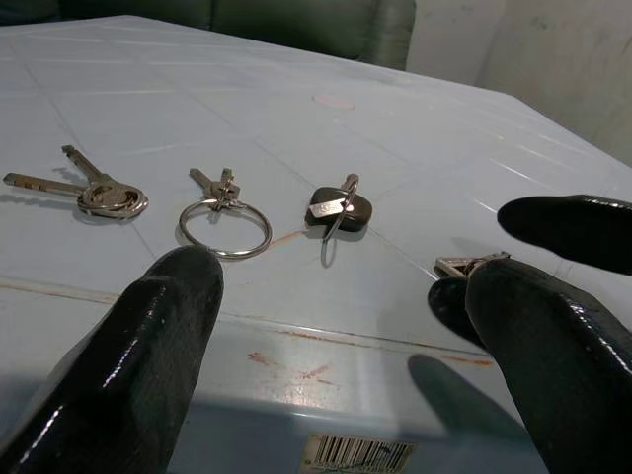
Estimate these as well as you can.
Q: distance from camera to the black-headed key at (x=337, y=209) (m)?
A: around 0.207m
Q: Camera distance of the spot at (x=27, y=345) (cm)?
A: around 11.5cm
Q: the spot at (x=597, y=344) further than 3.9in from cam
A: nope
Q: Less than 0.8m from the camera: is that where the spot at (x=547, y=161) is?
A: yep
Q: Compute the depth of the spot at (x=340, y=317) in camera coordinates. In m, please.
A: around 0.154m
